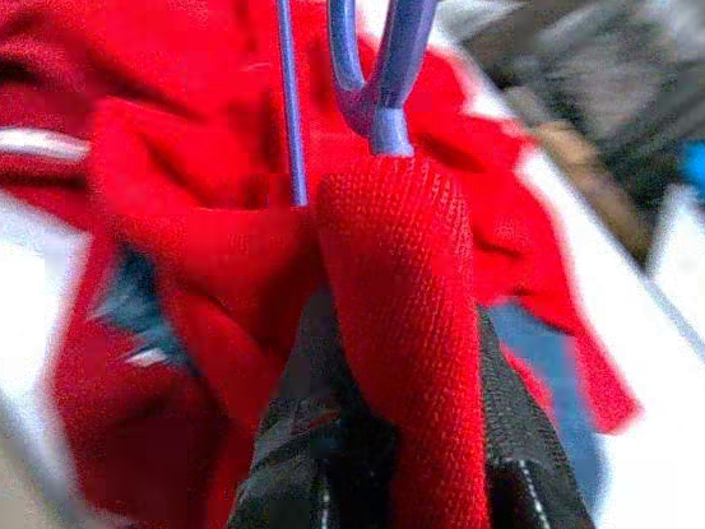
Input: Depth to the point at x=459, y=355, please. (in centimeters)
Output: Approximately 5.5 centimetres
Input: Depth to the point at x=154, y=45, please. (in centimeters)
Output: Approximately 22.2 centimetres
Input: Depth to the point at x=509, y=418, please. (in centimeters)
Output: Approximately 6.1 centimetres
Input: Depth to the point at x=27, y=347, please. (in centimeters)
Output: Approximately 20.2 centimetres
